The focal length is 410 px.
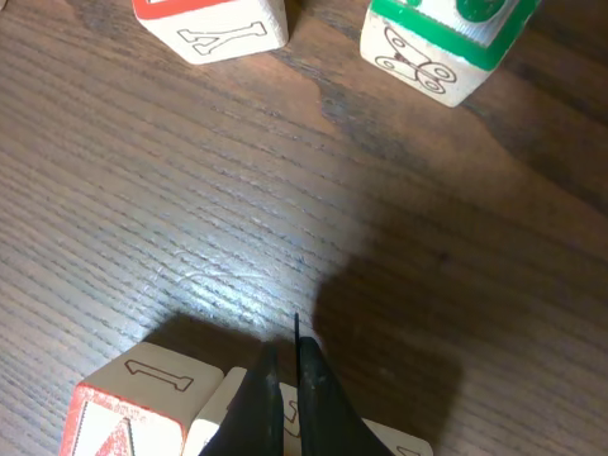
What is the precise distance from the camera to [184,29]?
0.09 m

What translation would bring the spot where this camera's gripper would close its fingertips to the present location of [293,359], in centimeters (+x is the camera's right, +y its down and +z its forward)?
(0.3, 0.3, 2.4)

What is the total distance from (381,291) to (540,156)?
5.3 cm

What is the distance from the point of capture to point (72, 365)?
0.420 ft

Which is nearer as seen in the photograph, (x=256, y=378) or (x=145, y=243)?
(x=256, y=378)

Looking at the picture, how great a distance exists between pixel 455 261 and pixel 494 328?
0.02 metres

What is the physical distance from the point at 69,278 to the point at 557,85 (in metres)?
0.15

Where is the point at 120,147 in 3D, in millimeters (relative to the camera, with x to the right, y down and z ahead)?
(-56, -24, 121)

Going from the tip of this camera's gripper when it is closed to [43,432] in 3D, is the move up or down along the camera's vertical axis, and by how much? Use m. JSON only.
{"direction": "down", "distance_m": 0.034}

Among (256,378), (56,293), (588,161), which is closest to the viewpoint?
(256,378)

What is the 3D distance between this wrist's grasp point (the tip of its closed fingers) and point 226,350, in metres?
0.03

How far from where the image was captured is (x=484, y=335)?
0.11 meters

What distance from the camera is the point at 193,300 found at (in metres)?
0.12

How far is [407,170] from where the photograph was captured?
0.11 meters

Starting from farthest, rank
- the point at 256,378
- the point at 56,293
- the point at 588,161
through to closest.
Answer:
the point at 56,293
the point at 588,161
the point at 256,378

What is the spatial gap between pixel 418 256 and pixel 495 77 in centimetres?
5.0

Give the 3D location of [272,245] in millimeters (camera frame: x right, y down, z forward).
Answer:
(-9, 5, 117)

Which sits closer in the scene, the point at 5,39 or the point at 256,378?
the point at 256,378

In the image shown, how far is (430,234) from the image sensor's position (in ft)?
0.37

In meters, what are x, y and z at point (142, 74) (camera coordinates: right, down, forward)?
(-0.048, -0.046, 0.119)

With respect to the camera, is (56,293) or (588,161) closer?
(588,161)

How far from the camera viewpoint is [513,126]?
0.11 m

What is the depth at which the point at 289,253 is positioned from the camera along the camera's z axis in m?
0.12

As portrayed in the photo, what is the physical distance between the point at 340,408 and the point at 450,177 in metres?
0.07

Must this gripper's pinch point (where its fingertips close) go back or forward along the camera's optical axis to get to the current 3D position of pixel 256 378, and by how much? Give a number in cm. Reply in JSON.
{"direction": "back", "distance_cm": 2.0}

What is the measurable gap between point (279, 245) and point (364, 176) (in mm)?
30

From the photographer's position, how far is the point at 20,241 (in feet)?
0.42
